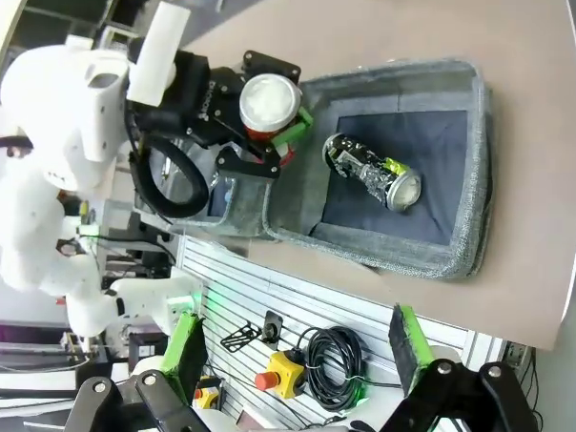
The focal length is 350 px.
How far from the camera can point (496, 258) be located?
1.062 ft

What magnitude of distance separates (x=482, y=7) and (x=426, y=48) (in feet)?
0.336

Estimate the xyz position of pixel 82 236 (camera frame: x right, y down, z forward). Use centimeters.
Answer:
(-144.7, 14.0, 213.6)

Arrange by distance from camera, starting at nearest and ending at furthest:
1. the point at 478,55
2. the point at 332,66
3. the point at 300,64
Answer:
the point at 478,55 < the point at 332,66 < the point at 300,64

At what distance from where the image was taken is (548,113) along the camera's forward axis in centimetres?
28.7

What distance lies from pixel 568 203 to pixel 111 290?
1096 millimetres

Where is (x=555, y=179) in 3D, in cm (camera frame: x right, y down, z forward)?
(27.7, -3.9, 28.0)

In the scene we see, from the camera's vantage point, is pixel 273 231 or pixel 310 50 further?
pixel 310 50

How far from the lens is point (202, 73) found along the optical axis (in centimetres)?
27.9

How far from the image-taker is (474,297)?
0.336 m

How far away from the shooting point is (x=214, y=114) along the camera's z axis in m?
0.301

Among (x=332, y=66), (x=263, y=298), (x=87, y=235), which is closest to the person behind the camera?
(x=332, y=66)

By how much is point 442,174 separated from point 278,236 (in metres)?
0.227

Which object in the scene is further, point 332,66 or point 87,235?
point 87,235

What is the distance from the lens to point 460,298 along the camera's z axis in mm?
349

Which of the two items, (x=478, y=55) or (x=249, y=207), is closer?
(x=478, y=55)

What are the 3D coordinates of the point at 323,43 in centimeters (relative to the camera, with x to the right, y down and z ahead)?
(6.3, -30.5, 55.7)

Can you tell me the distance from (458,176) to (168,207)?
12.65 inches

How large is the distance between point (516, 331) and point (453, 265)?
0.120 meters

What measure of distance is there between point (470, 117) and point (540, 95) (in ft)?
0.300

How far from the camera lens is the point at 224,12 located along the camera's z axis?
2.705 meters

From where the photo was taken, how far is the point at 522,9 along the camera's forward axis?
0.301 meters

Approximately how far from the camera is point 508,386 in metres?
0.079
